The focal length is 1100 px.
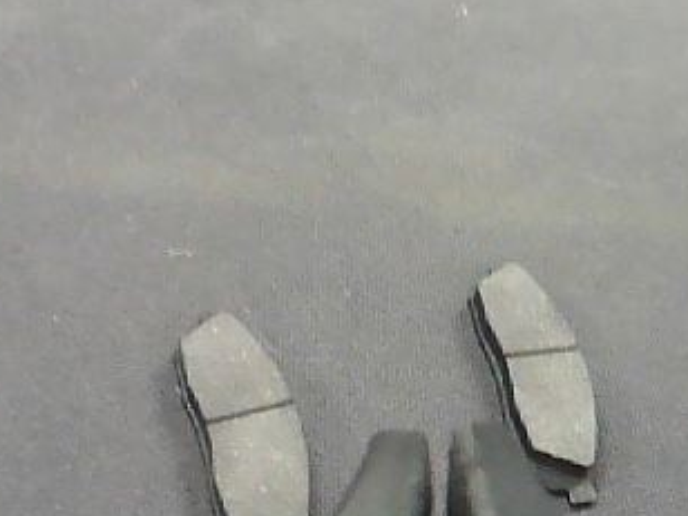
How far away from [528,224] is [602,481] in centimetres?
13.7

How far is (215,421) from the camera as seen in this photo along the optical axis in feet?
1.291

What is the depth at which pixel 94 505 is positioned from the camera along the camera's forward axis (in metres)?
0.382

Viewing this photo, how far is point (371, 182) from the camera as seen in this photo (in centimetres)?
50.9

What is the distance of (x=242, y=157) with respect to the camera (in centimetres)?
51.2

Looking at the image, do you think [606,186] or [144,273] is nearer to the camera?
[144,273]

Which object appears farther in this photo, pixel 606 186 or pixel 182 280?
pixel 606 186

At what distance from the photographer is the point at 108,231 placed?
1.543 ft

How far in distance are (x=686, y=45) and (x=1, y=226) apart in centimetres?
38.9

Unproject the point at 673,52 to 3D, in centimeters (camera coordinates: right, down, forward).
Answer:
(18.9, -11.8, 61.6)

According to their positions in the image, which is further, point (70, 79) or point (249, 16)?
point (249, 16)

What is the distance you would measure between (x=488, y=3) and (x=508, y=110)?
0.333ft

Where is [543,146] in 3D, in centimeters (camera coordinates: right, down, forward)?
(10.0, -5.6, 54.3)

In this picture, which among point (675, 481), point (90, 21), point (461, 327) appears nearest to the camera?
point (675, 481)

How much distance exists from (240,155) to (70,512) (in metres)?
0.192

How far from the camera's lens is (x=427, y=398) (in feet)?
1.393

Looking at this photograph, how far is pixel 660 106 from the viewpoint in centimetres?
57.8

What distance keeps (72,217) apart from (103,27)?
140mm

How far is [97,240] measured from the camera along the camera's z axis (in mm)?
466

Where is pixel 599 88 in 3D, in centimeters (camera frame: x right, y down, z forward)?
(13.8, -9.2, 58.4)

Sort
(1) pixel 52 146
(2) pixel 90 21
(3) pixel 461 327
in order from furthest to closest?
(2) pixel 90 21 → (1) pixel 52 146 → (3) pixel 461 327

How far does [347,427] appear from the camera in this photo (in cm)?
41.2

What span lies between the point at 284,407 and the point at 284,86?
20.9 cm
